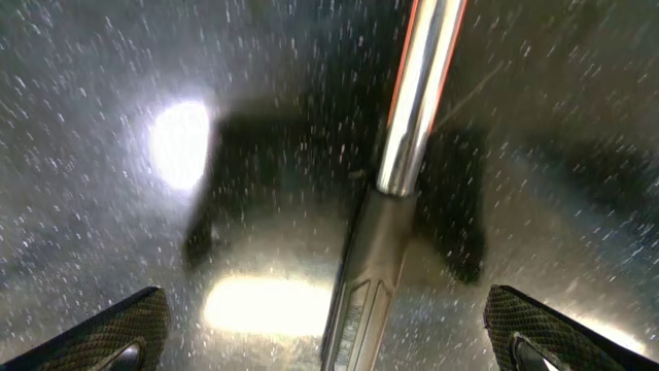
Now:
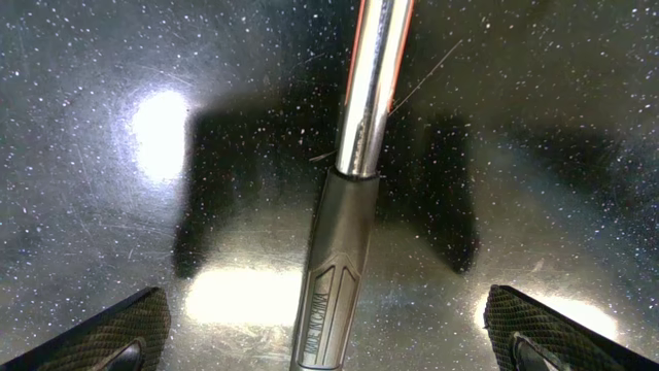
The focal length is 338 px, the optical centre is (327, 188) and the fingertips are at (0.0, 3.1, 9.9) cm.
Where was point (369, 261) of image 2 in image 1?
[402, 275]
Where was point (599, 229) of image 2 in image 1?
[637, 251]
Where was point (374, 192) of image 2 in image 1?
[412, 210]
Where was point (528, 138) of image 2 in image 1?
[565, 158]
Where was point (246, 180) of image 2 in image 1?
[283, 192]
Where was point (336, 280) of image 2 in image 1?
[371, 293]
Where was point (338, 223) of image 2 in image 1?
[375, 238]
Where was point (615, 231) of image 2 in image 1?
[655, 253]
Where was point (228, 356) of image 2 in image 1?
[257, 363]
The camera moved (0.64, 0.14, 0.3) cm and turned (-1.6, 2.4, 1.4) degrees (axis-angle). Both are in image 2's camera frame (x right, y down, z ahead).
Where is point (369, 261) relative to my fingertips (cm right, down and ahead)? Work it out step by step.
Same point in image 1: (402, 275)
Lens distortion: small
Corrected for the turn = (402, 275) rotated by (1.6, -2.4, -1.4) degrees = (389, 263)
Shift in x = 389 − 369 = 20 px
Pixels from centre = 389 − 327 = 62 px
Depth = (focal length × move right − pixels from centre × move ahead) / shift = (338 × 0.64 − 62 × 0.3) / 20 = (216.32 − 18.6) / 20 = 197.72 / 20 = 9.9 cm
Right of the camera = (x − centre x) × depth / focal length = (369 − 327) × 9.9 / 338 = 1.2 cm
Down from the camera = (y − centre y) × depth / focal length = (261 − 188) × 9.9 / 338 = 2.1 cm
Offset = (right, down, depth) − fingertips = (1.2, 2.1, 9.9) − (0.0, 3.1, 9.9) = (1.2, -1.0, 0.0) cm
Would closing now pinch that exact spot? yes
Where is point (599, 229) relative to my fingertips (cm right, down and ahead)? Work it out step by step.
Same point in image 1: (637, 251)
Lens distortion: small
Corrected for the turn = (637, 251) rotated by (1.6, -2.4, -1.4) degrees = (612, 232)
Shift in x = 612 − 599 = 13 px
Pixels from centre = 612 − 327 = 285 px
Depth = (focal length × move right − pixels from centre × move ahead) / shift = (338 × 0.64 − 285 × 0.3) / 13 = (216.32 − 85.5) / 13 = 130.82 / 13 = 10.1 cm
Right of the camera = (x − centre x) × depth / focal length = (599 − 327) × 10.1 / 338 = 8.1 cm
Down from the camera = (y − centre y) × depth / focal length = (229 − 188) × 10.1 / 338 = 1.2 cm
Offset = (right, down, depth) − fingertips = (8.1, 1.2, 10.1) − (0.0, 3.1, 9.9) = (8.1, -1.9, 0.2) cm
Would closing now pinch that exact spot? no
